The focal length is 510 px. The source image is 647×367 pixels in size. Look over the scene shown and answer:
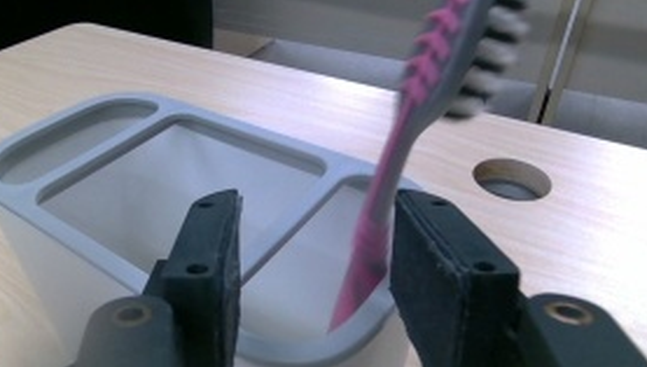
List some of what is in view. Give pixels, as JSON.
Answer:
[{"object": "toothbrush", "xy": [409, 141]}]

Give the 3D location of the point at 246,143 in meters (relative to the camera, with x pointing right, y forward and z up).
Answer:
(-0.029, 0.186, 0.015)

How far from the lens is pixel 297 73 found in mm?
499

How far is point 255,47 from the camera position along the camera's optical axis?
206.2 centimetres

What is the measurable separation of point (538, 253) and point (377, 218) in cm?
21.3

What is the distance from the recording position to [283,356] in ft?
0.35

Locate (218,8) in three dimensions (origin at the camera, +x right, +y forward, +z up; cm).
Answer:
(-36.9, 175.6, 60.9)

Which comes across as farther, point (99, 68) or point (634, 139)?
point (634, 139)

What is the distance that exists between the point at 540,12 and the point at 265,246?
1.40 metres

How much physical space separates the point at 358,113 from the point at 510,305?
0.37 meters

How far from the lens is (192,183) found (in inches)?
8.52

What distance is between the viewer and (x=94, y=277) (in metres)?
0.13

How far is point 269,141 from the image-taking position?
178 mm

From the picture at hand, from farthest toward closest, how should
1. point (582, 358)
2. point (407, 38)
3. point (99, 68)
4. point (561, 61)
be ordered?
point (407, 38), point (561, 61), point (99, 68), point (582, 358)

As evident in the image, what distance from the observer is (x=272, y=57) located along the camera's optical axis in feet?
6.64

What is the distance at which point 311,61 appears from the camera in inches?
73.79

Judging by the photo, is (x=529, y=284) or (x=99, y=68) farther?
(x=99, y=68)

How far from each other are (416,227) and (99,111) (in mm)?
161
